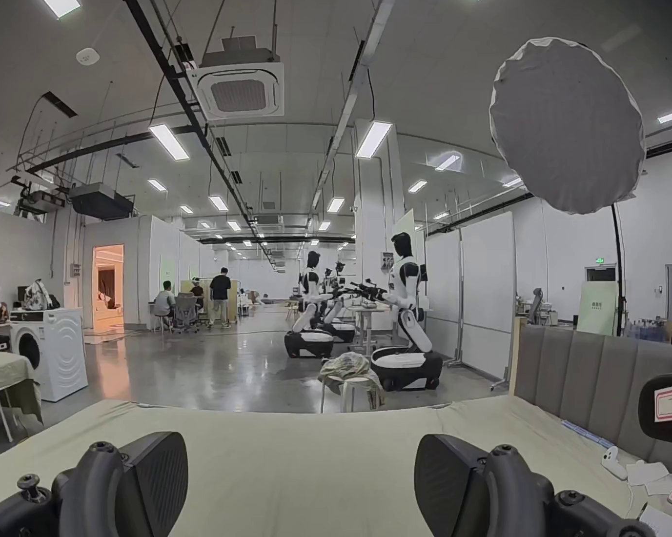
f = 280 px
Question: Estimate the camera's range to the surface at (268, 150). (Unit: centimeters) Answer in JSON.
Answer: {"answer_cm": 744.8}

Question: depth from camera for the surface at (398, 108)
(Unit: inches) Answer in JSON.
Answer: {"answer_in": 230.6}

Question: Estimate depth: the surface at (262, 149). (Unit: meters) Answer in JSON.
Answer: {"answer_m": 7.438}

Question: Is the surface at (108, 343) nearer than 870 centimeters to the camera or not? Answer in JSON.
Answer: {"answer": true}

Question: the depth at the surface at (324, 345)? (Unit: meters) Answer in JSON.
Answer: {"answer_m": 3.874}

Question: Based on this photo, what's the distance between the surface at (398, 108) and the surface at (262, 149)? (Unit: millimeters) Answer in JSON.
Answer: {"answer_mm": 3895}

